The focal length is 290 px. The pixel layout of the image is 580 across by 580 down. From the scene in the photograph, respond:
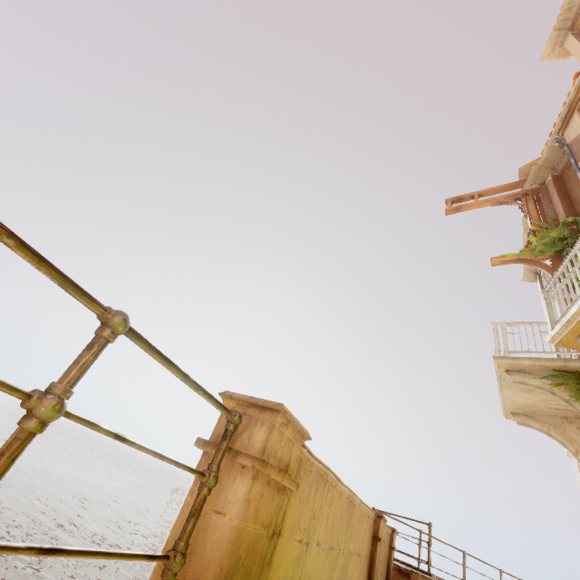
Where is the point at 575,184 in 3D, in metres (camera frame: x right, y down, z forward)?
(8.83, -3.26, 8.96)

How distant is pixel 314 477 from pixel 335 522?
1.15m

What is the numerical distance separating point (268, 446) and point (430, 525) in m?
7.83

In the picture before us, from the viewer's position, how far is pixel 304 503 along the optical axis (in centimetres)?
263

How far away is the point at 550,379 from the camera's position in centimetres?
664

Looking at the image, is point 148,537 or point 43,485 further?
point 43,485

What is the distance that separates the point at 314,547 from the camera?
2.85 m

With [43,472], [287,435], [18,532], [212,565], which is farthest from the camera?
[43,472]

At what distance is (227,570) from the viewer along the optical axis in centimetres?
155

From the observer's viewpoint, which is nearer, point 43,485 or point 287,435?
point 287,435

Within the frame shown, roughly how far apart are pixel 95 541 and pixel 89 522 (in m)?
7.18

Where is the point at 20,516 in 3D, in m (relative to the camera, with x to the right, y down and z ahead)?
(-27.16, 22.78, 29.22)

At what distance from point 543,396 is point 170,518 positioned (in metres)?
76.9

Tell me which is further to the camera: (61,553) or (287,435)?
(287,435)

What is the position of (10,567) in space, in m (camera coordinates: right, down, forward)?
(-19.16, 19.04, 19.88)

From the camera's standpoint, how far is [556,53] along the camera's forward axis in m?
10.8

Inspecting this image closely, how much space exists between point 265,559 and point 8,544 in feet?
5.86

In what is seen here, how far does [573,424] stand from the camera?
788 cm

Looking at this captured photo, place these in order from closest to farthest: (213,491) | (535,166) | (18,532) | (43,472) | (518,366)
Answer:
(213,491) < (518,366) < (535,166) < (18,532) < (43,472)

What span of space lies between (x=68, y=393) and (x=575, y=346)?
7.01 metres

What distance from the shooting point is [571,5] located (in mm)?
9867

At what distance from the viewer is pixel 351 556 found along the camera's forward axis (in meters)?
4.05

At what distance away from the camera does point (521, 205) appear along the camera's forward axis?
10.6m
